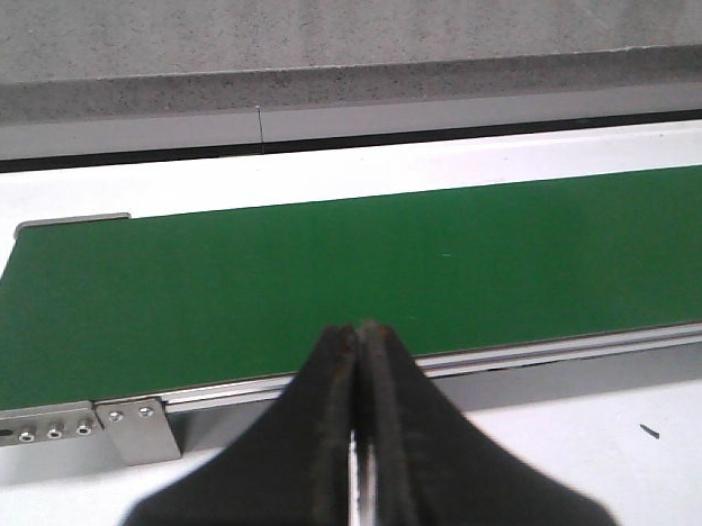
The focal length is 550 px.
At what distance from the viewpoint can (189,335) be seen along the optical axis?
334 mm

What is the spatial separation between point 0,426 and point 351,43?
438 mm

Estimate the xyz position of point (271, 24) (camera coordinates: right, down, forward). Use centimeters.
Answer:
(-8.4, -25.4, 57.8)

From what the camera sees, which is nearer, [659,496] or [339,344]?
[339,344]

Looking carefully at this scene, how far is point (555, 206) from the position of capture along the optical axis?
0.418 metres

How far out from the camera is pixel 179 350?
0.326 meters

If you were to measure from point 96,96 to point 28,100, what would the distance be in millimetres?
58

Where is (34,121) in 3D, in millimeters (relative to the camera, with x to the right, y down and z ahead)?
(-295, -132, 514)

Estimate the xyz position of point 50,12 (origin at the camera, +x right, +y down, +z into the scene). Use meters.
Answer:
(-0.322, -0.268, 0.585)

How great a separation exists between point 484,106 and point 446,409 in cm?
54.9

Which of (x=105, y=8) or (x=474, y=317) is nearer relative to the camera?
(x=474, y=317)

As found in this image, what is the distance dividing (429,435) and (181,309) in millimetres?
295

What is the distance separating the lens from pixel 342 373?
9.6 cm

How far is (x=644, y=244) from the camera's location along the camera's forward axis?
38.9cm

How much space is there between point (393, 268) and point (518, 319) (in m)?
0.086

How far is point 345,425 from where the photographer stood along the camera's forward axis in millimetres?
83

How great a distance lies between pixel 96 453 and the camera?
13.94 inches

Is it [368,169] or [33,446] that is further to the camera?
[368,169]

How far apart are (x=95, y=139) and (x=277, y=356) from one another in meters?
0.353

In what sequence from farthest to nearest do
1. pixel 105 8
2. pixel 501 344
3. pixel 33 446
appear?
pixel 105 8, pixel 33 446, pixel 501 344

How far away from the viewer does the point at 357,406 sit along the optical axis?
0.355 ft

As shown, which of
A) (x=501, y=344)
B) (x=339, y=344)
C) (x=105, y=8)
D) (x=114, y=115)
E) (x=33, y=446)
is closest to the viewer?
(x=339, y=344)

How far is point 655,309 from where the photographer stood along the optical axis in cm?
34.9
